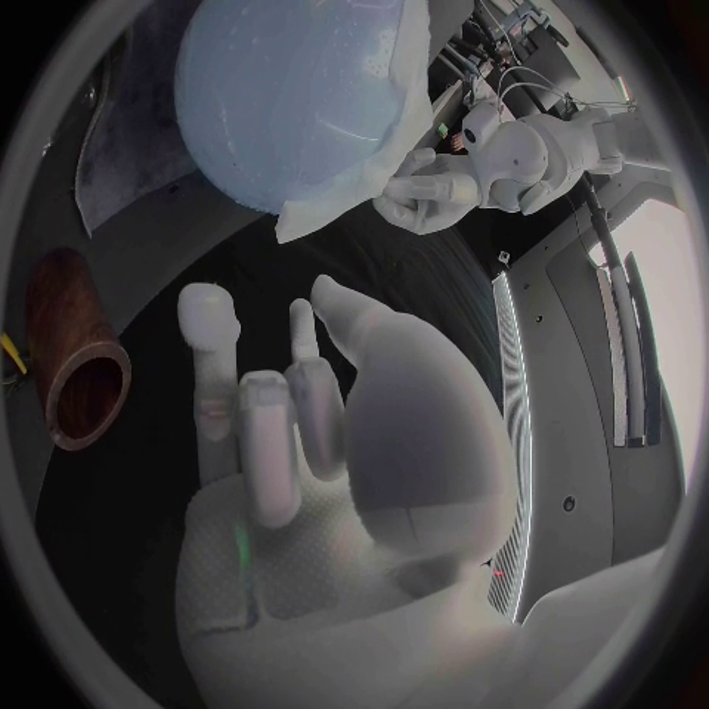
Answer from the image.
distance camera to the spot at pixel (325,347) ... 64.7 centimeters
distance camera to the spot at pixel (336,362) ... 65.2 centimeters
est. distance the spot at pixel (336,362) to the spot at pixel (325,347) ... 5.2 centimeters
